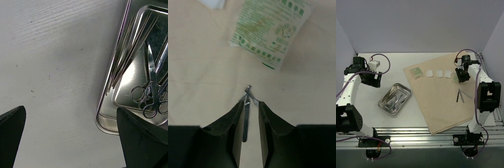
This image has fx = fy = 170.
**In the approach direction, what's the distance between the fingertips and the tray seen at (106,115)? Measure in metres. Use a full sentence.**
The fingertips would draw even with the tray seen at (106,115) after a forward move of 0.088 m.

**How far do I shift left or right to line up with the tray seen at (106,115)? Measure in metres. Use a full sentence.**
The TCP must translate sideways to align with the tray seen at (106,115), by 0.059 m right.

